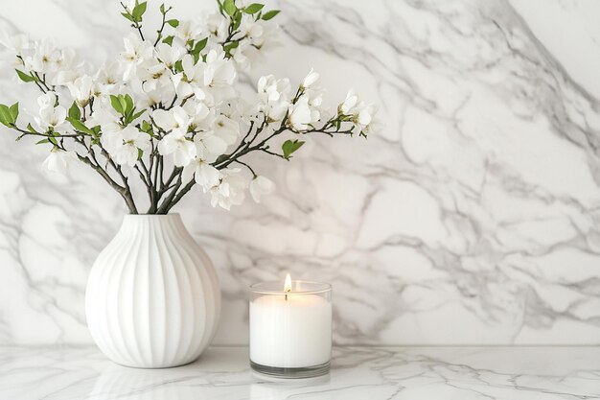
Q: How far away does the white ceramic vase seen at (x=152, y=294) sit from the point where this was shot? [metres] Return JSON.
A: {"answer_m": 1.083}
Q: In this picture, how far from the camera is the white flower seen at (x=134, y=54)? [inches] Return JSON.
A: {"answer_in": 41.2}
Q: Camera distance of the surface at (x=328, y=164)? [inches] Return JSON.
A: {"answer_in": 47.5}
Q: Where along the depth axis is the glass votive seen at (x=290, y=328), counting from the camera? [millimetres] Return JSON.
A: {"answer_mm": 1069}
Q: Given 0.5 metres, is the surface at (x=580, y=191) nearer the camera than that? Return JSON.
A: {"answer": false}
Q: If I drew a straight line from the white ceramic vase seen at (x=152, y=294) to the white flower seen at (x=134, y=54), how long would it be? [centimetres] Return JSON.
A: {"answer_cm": 24.9}
